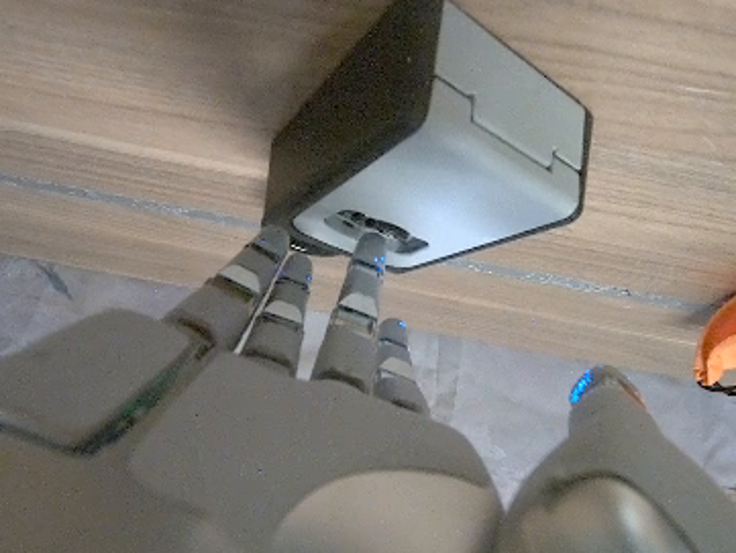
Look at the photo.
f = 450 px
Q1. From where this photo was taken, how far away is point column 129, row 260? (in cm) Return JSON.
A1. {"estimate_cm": 48.7}

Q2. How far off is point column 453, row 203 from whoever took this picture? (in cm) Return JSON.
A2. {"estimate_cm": 16.8}

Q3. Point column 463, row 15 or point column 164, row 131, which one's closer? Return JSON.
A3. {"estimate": "point column 463, row 15"}

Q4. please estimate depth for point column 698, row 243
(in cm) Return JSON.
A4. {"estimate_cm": 25.9}

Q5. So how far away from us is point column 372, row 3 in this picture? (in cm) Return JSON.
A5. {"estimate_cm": 14.3}

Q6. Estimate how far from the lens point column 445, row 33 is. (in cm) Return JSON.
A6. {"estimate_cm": 13.3}

